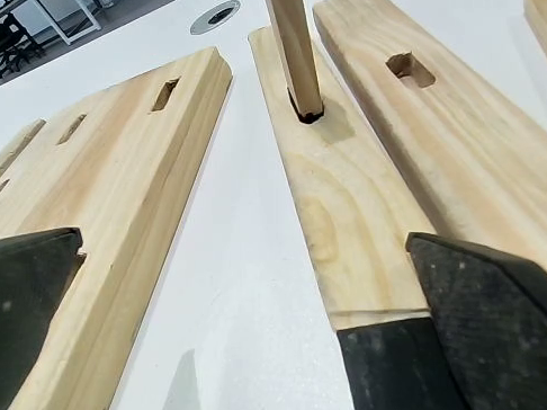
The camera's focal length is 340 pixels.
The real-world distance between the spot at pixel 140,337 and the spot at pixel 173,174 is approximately 8.0 cm.
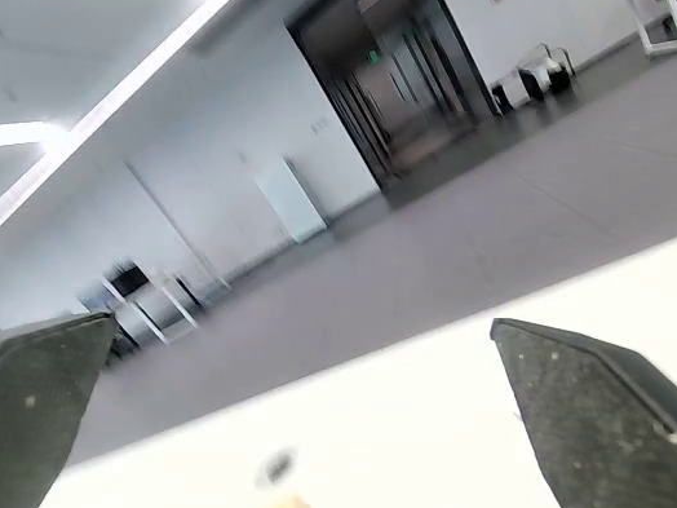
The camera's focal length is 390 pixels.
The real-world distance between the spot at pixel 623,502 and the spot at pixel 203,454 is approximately 53.7 cm.
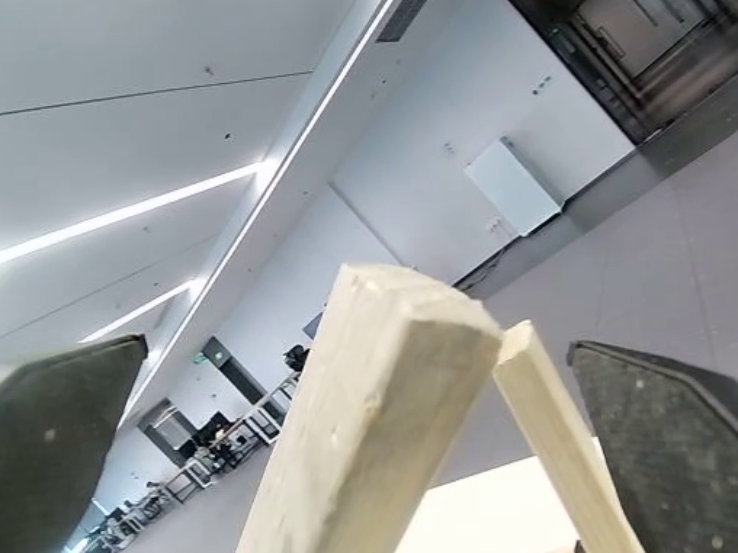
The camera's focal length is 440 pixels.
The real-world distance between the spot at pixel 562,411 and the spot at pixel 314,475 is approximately 11.0 cm.
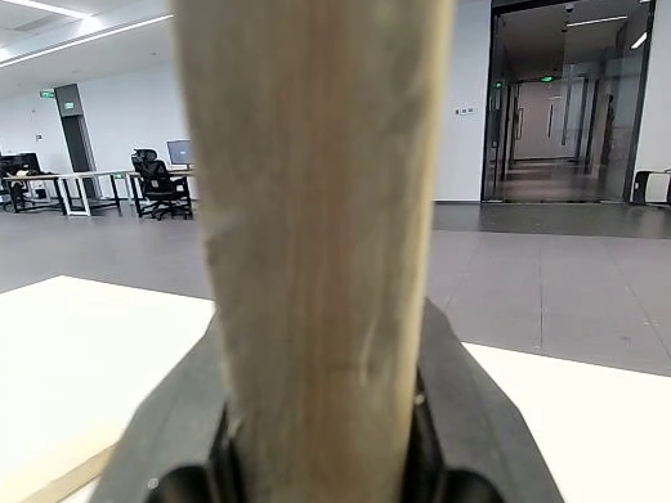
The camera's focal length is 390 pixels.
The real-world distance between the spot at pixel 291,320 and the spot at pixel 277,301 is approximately 0.3 cm.
